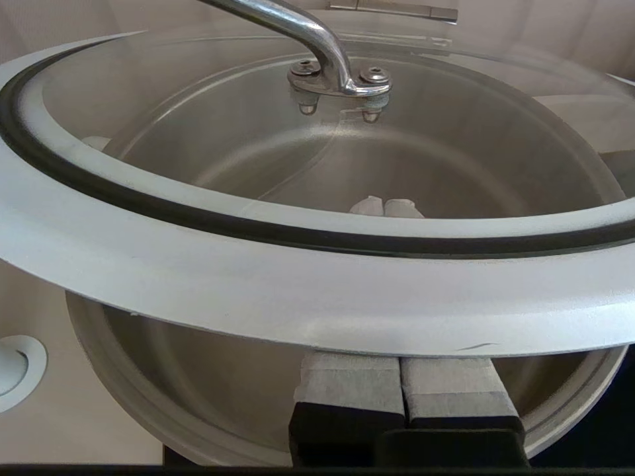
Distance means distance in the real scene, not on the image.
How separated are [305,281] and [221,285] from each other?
1.7 centimetres

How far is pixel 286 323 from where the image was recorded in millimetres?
83

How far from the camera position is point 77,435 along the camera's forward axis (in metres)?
0.293

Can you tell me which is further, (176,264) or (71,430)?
(71,430)

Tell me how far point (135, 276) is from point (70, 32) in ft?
1.200

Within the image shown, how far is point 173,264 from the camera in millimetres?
89

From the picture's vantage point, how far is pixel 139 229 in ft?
0.312

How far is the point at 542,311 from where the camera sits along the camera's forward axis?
8.4cm

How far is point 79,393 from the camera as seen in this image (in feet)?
1.021

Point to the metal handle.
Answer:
(313, 33)

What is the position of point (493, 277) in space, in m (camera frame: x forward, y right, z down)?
(0.089, 0.038, 0.009)

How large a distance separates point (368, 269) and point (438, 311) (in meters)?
0.017

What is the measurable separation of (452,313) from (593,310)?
3.0 cm

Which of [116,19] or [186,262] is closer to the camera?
[186,262]

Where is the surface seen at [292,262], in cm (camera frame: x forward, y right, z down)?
(9.0, -0.5, 0.5)

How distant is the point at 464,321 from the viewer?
8.3cm

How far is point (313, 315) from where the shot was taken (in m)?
0.083
